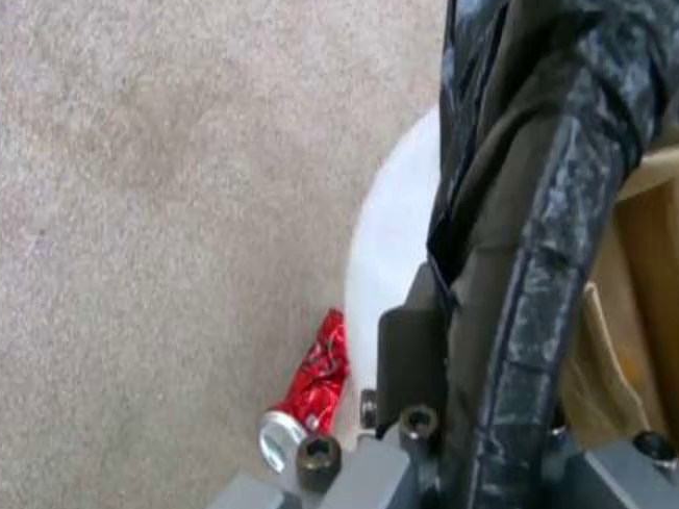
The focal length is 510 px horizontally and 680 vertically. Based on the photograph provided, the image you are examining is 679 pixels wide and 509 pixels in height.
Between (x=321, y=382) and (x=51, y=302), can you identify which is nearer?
(x=51, y=302)

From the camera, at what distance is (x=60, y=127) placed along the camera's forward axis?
1.419ft

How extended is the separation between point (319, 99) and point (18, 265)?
0.945 feet

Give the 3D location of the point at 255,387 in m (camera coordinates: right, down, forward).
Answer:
(-0.074, 0.091, 0.467)

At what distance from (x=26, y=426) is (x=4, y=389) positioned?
2.4 centimetres

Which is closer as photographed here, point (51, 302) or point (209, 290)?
point (51, 302)

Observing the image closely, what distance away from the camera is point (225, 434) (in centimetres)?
44.7

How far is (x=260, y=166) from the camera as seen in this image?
1.659 ft

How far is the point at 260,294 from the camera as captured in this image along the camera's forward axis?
486 millimetres

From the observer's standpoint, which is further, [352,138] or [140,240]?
[352,138]

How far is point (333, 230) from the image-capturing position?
1.738 feet

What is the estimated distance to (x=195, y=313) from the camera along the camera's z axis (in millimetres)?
455

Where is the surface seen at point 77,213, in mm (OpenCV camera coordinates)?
(-203, -23, 427)

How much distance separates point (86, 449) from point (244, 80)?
278 millimetres

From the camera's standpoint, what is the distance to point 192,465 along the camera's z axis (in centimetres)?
43.1

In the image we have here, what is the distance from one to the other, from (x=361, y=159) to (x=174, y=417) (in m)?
0.27

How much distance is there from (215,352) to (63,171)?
0.517 feet

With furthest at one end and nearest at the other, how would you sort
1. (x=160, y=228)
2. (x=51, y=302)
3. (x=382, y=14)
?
(x=382, y=14) → (x=160, y=228) → (x=51, y=302)

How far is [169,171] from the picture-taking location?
467 millimetres

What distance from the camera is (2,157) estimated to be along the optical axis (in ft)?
1.35

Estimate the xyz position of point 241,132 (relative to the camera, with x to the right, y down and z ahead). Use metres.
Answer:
(-0.091, -0.085, 0.502)

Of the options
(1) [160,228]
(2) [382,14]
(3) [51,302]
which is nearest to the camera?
(3) [51,302]

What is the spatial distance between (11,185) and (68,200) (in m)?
0.04
